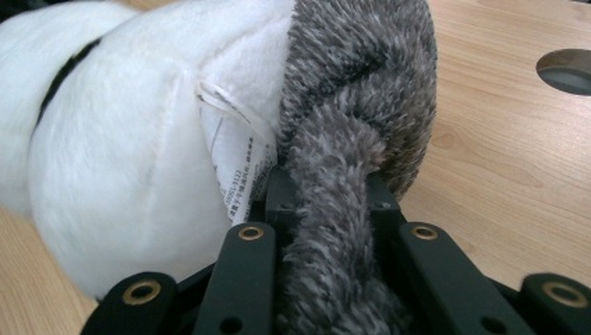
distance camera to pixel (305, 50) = 9.1 centimeters
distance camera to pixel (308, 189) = 8.0 centimeters
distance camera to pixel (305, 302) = 6.1 centimeters
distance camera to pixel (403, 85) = 8.8 centimeters
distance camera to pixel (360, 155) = 8.5 centimeters
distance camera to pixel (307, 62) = 9.1 centimeters
